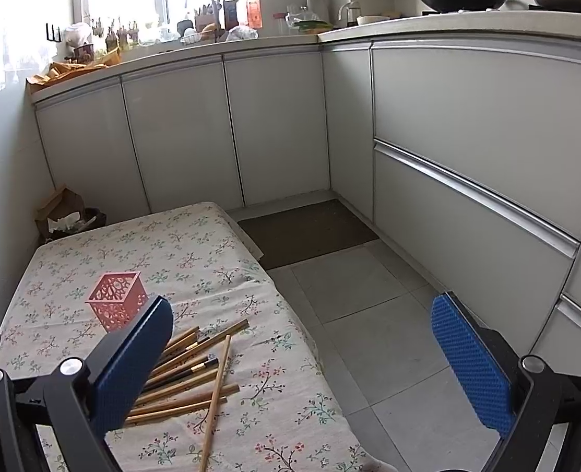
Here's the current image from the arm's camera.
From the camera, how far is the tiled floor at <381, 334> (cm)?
82.1 cm
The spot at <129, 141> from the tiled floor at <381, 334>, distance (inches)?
43.3 in
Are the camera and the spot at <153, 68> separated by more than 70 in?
no
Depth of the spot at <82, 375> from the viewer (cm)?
6.5 cm
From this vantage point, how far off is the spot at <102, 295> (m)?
0.444 m
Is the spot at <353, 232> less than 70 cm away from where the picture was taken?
no
